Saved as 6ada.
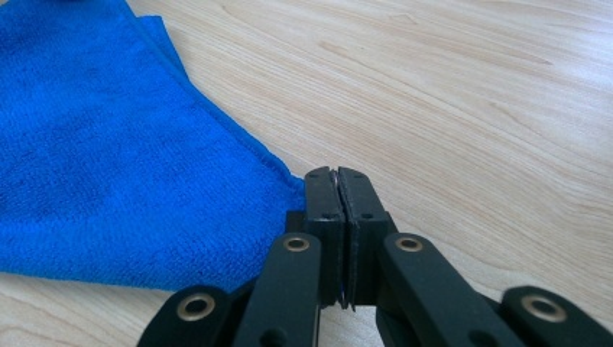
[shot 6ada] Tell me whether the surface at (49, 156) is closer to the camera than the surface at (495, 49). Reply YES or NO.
YES.

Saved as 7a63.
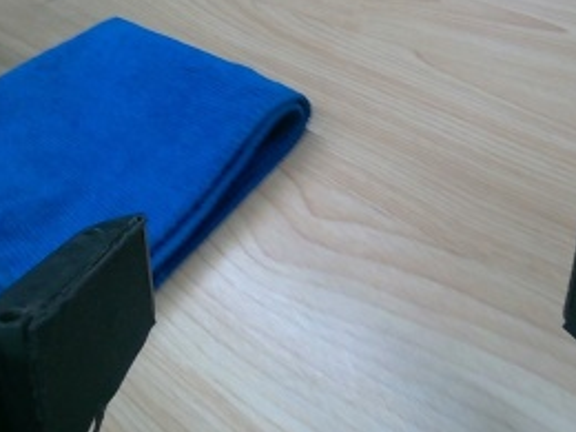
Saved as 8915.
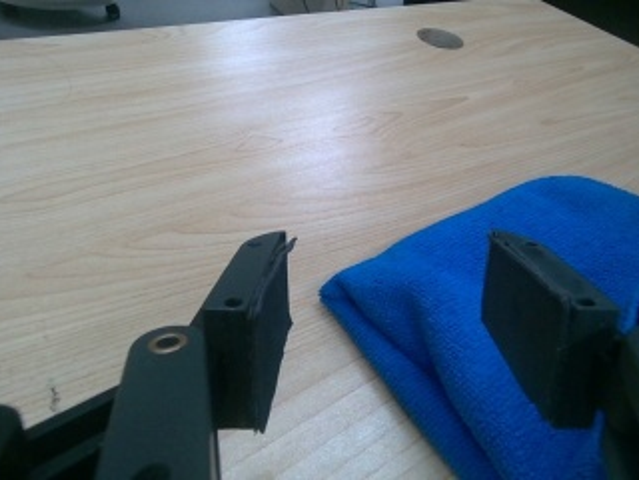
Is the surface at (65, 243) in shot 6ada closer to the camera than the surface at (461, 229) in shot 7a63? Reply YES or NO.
YES.

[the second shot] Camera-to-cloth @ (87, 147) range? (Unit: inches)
8.6 in.

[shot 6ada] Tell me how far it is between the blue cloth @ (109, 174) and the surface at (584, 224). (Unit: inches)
9.2 in.

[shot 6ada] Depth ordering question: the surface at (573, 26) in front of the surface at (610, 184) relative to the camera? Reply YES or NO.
NO.

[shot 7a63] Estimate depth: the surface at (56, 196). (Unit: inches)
8.0 in.

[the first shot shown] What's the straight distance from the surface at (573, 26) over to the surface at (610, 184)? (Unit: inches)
5.5 in.

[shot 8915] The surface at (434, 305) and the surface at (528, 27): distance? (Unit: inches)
18.4 in.

